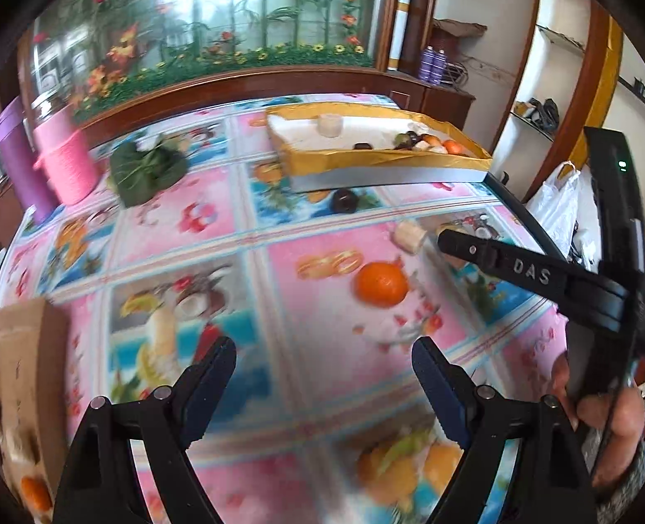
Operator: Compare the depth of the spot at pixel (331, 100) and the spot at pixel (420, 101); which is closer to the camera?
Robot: The spot at pixel (331, 100).
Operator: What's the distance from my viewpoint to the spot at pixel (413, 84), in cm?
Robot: Approx. 103.0 centimeters.
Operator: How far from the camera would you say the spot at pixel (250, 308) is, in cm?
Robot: Approx. 16.9 centimeters.
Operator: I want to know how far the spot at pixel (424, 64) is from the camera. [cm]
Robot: Approx. 97.4 centimeters.
